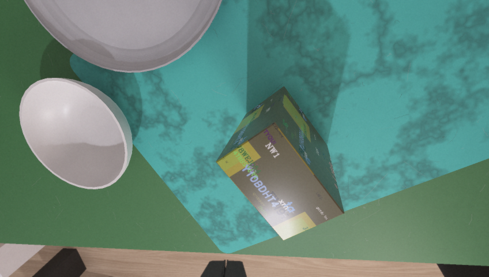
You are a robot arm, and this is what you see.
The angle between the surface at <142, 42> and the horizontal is 0°.
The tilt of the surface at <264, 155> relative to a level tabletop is 0°.
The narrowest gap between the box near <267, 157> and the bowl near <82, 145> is 12.9 cm.
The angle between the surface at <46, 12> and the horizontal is 26°.
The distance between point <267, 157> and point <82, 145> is 29.2 cm.
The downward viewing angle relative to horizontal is 65°.
